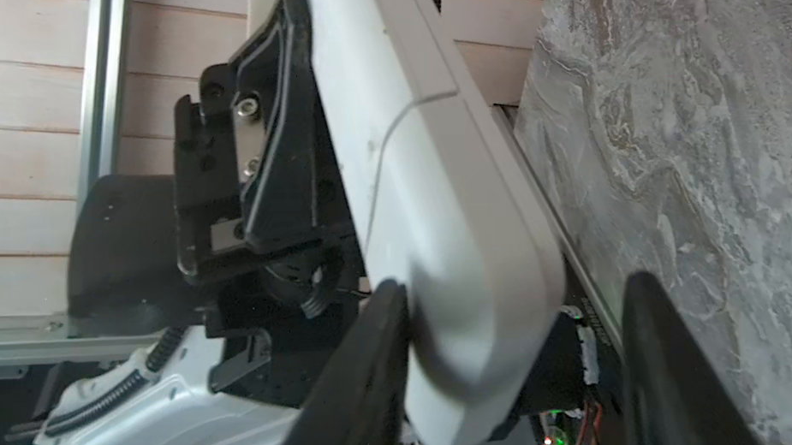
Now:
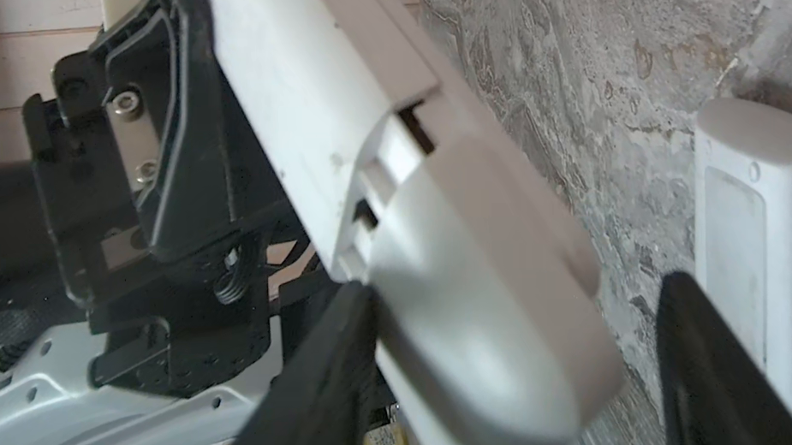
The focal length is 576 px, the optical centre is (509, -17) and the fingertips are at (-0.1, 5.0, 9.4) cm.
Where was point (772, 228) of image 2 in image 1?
out of view
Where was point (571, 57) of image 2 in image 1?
[748, 131]
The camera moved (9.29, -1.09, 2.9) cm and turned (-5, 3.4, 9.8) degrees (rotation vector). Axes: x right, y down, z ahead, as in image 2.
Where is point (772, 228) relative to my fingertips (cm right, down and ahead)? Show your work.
Same point in image 1: out of view, so can't triangulate
Estimated depth: about 16.5 cm
Right of the camera: about 7.6 cm
Down from the camera: about 6.6 cm
Offset = (right, down, depth) - fingertips = (7.6, 6.6, 16.5) - (-0.1, 5.0, 9.4) = (7.7, 1.6, 7.1) cm
If I closed now, would that point be between the fingertips? no
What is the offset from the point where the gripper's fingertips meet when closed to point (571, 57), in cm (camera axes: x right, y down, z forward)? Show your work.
Same point in image 1: (748, 131)
Lens distortion: small
With the camera's turn undone = (748, 131) rotated by (5, -3.4, -9.8) degrees = (722, 38)
Shift in x = 722 - 571 = 151 px
Pixels from centre = 722 - 509 = 213 px
Depth = (focal length * move right - pixels from centre * move ahead) / shift = (576 * 9.29 - 213 * 2.9) / 151 = (5351.04 - 617.7) / 151 = 4733.34 / 151 = 31.3 cm
Right of the camera: about 3.4 cm
Down from the camera: about 3.8 cm
Offset = (right, down, depth) - fingertips = (3.4, 3.8, 31.3) - (-0.1, 5.0, 9.4) = (3.5, -1.2, 21.9) cm
If I closed now, would that point be between the fingertips? no
